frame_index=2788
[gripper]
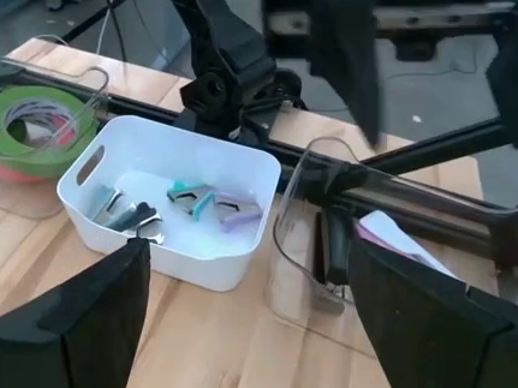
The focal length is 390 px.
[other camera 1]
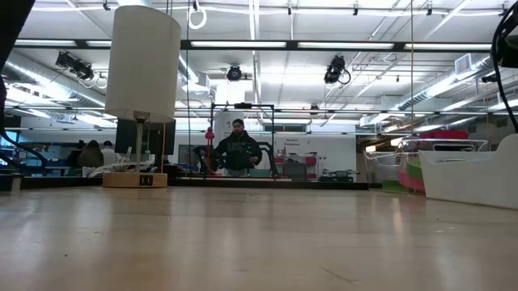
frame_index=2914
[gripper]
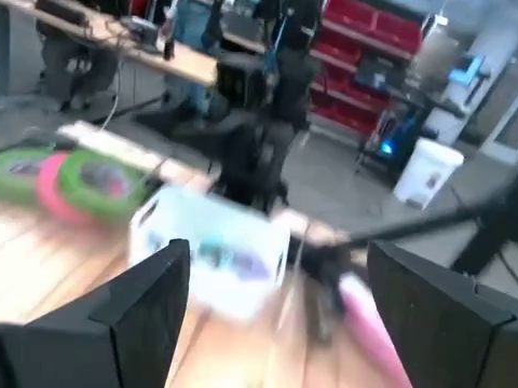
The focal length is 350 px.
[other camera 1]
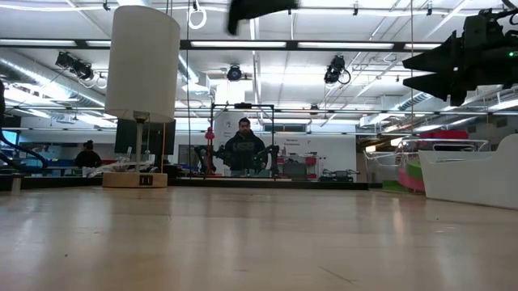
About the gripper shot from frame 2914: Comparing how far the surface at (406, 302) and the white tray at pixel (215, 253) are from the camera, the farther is the white tray at pixel (215, 253).
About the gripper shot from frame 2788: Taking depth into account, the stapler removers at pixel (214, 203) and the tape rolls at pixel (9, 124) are 25.0 centimeters apart.
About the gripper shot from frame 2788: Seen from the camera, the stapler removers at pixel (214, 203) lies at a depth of 44.6 centimeters.
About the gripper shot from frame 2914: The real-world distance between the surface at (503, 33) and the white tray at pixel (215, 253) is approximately 464.3 centimeters.
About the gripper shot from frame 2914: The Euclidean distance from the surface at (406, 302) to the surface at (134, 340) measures 6.3 centimeters.
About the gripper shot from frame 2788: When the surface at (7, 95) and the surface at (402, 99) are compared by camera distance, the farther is the surface at (402, 99).
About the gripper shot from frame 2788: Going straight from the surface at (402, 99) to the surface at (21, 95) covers 217.2 centimeters.
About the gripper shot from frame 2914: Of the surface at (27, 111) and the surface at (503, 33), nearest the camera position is the surface at (27, 111).
